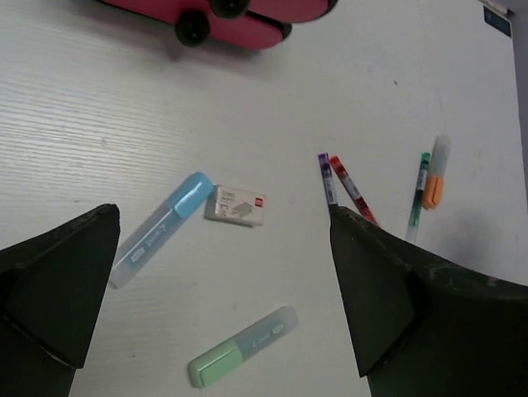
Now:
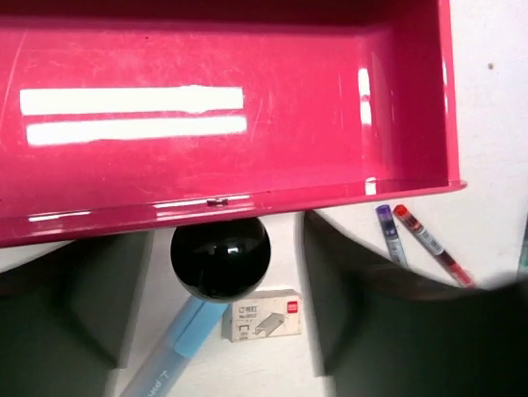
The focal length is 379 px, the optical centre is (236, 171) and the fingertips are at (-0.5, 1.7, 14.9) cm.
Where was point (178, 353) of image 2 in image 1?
[176, 213]
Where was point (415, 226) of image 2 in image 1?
[343, 173]
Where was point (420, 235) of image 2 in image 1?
[346, 181]
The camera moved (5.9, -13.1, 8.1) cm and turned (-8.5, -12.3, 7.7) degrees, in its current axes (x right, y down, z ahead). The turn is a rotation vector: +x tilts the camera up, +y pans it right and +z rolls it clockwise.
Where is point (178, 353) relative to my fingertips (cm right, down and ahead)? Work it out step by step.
Match in image 1: (176, 213)
Lens distortion: small
Without the rotation = (176, 213) rotated by (8.5, 12.3, -7.7) degrees = (260, 159)
Parallax in y = 159 - 353 = -194 px
Pixels from centre = 159 - 171 = -12 px
Depth = (focal length · move down - pixels from centre · move ahead) / parallax = (379 · (-13.1) - (-12) · 8.1) / (-194) = (-4964.9 - (-97.2)) / (-194) = -4867.7 / (-194) = 25.1 cm
Right of the camera ≈ -3.8 cm
Down from the camera ≈ 12.2 cm
From the fingertips = (right, down, depth) - fingertips = (-3.8, 12.2, 25.1) - (-0.5, 1.7, 14.9) = (-3.3, 10.5, 10.2) cm
Between the fingers? no
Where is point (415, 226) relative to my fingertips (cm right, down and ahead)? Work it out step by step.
Match in image 1: (343, 173)
Lens distortion: small
Without the rotation = (343, 173) rotated by (8.5, 12.3, -7.7) degrees = (435, 92)
Parallax in y = 92 - 226 = -134 px
Pixels from centre = 92 - 171 = -79 px
Depth = (focal length · move down - pixels from centre · move ahead) / parallax = (379 · (-13.1) - (-79) · 8.1) / (-134) = (-4964.9 - (-639.9)) / (-134) = -4325 / (-134) = 32.3 cm
Right of the camera ≈ 15.4 cm
Down from the camera ≈ 4.8 cm
From the fingertips = (right, down, depth) - fingertips = (15.4, 4.8, 32.3) - (-0.5, 1.7, 14.9) = (15.9, 3.1, 17.4) cm
Between the fingers? no
